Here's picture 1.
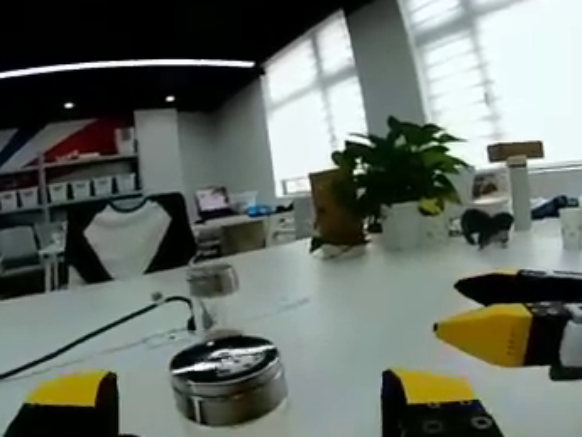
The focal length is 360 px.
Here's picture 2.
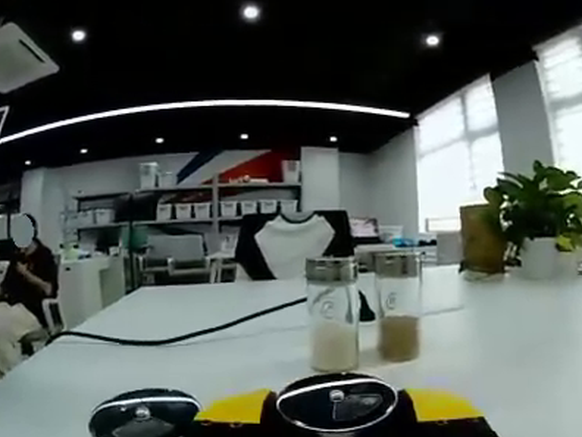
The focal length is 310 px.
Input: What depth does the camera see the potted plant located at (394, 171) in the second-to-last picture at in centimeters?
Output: 93 cm
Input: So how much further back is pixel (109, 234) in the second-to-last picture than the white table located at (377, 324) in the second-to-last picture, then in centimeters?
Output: 65 cm
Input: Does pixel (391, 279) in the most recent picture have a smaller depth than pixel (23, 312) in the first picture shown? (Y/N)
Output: Y
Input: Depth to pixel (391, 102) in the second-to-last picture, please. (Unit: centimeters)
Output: 282 cm
